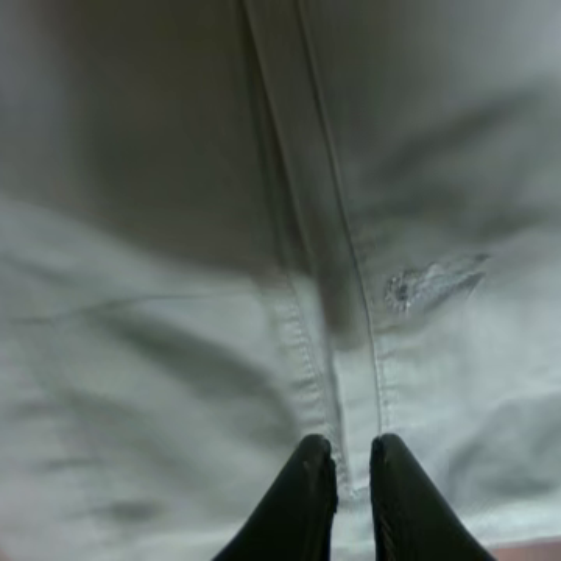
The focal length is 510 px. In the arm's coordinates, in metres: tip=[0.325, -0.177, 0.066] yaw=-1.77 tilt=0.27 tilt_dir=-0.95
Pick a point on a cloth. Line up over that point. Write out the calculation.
Cloth: at (246, 225)
Where the gripper would land: (318, 360)
Offset right in the picture: about -0.018 m
Offset up in the picture: about 0.037 m
Picture right, in the arm's axes = (cos(yaw), sin(yaw)) = (cos(-1.77), sin(-1.77)) = (-0.198, -0.980)
Picture up, in the arm's axes = (-sin(yaw), cos(yaw)) = (0.980, -0.198)
Move = offset right * picture right + offset up * picture up = -0.018 * (-0.198, -0.980) + 0.037 * (0.980, -0.198) = (0.040, 0.010) m
New position = tip + move = (0.325, -0.177) + (0.040, 0.010) = (0.365, -0.167) m
Distance to move = sqrt(0.040^2 + 0.010^2) = 0.041 m
Lined up already (within 0.02 m)? 0.041 >= 0.02, so no
